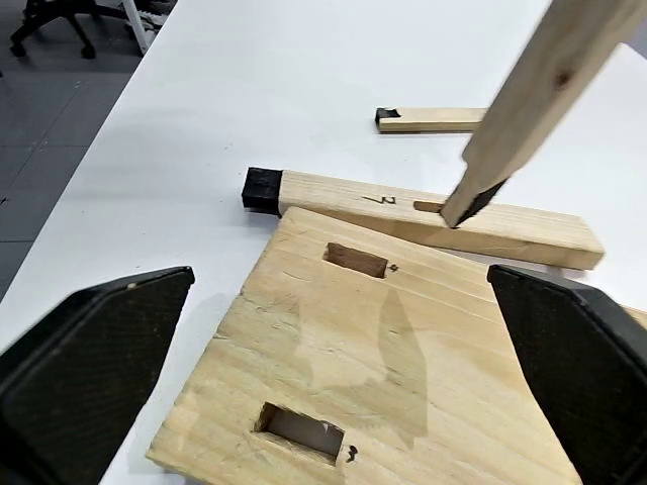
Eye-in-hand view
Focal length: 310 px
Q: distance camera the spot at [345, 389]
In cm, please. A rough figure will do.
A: 12 cm
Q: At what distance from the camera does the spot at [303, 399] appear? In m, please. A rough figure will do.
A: 0.12 m
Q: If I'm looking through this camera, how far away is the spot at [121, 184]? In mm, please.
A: 234 mm
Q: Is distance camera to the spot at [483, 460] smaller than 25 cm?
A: Yes
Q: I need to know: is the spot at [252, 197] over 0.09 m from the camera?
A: Yes
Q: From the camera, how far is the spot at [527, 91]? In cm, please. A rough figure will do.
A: 10 cm
